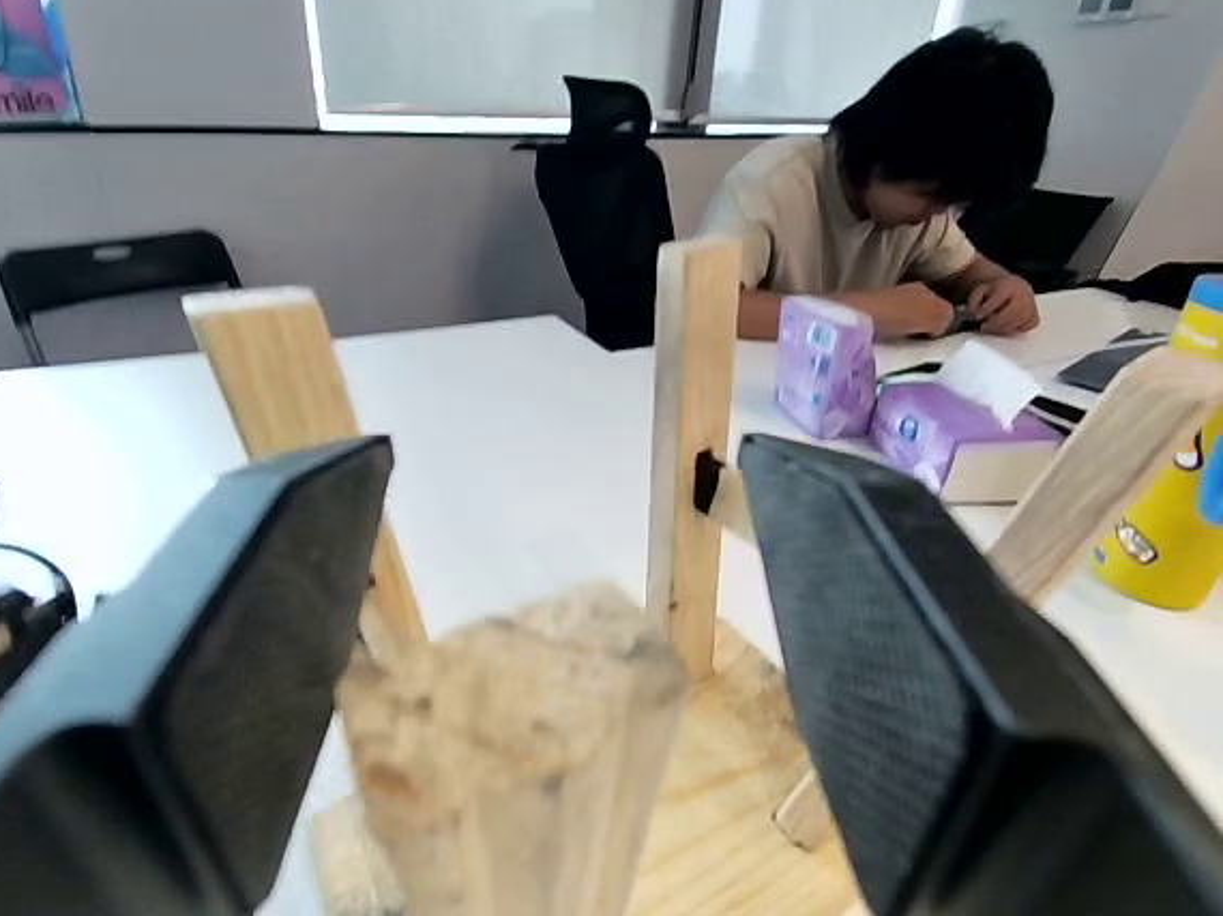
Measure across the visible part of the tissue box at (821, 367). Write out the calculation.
True size ≈ 9.0 cm
Opposite edges: (779, 367), (874, 367)
Size in pixels = 874 - 779 = 95 px
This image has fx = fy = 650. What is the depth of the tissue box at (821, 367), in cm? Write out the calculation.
Depth = focal length × true size / size in pixels = 650 × 9.0 / 95 = 61.6 cm
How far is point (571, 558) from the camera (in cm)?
46.9
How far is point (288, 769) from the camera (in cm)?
7.2
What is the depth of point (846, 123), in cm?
96.0
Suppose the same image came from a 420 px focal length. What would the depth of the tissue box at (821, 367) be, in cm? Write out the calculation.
Depth = focal length × true size / size in pixels = 420 × 9.0 / 95 = 39.8 cm
